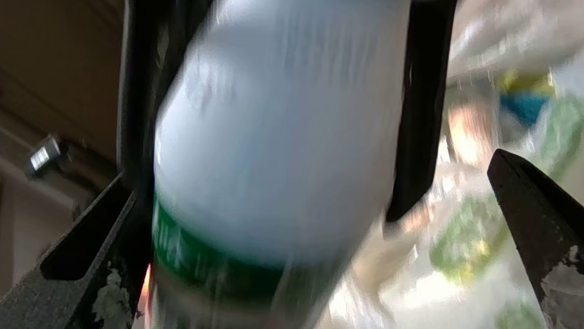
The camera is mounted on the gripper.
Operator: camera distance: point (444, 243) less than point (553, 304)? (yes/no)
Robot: no
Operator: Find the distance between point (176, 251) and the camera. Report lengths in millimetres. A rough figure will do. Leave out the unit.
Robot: 75
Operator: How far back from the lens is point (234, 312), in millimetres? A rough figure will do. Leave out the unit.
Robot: 79
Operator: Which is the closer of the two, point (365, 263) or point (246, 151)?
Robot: point (246, 151)
